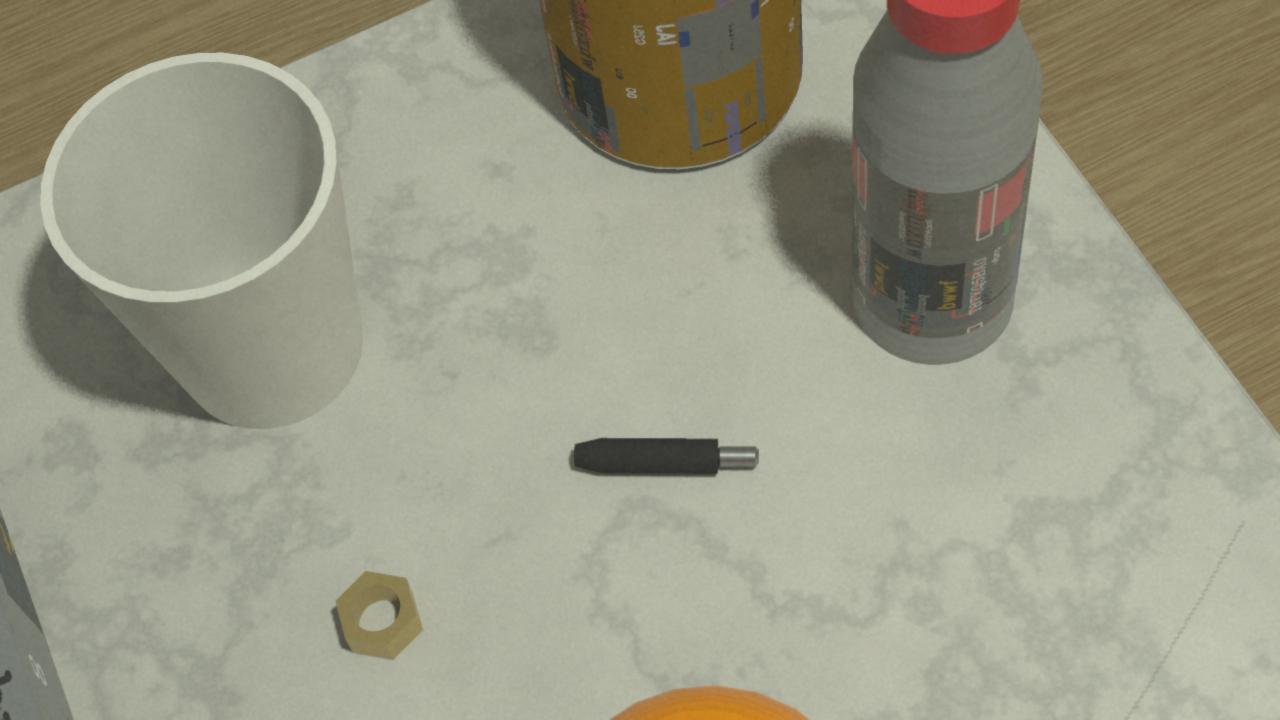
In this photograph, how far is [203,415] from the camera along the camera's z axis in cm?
59.3

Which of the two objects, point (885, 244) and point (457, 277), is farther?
point (457, 277)

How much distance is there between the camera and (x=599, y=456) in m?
0.566

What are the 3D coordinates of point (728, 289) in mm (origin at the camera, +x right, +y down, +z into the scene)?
(25, -20, 599)

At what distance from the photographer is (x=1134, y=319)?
22.95 inches

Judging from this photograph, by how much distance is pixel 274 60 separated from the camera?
1.418 m

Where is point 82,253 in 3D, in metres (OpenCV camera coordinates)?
(-0.140, -0.027, 0.533)

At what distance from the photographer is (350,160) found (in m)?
0.632

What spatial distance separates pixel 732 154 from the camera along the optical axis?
615mm

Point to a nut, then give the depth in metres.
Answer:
(368, 595), 0.556 metres

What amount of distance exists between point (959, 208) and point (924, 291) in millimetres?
40

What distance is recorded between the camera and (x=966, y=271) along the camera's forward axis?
540mm

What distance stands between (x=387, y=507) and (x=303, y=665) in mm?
49

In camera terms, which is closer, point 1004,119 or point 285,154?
point 1004,119

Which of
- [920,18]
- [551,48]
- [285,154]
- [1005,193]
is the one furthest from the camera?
[551,48]

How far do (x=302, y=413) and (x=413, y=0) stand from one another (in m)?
0.887

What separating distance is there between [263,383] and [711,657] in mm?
138

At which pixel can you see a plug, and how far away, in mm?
(661, 455), 565 mm

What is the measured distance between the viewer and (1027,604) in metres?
0.545
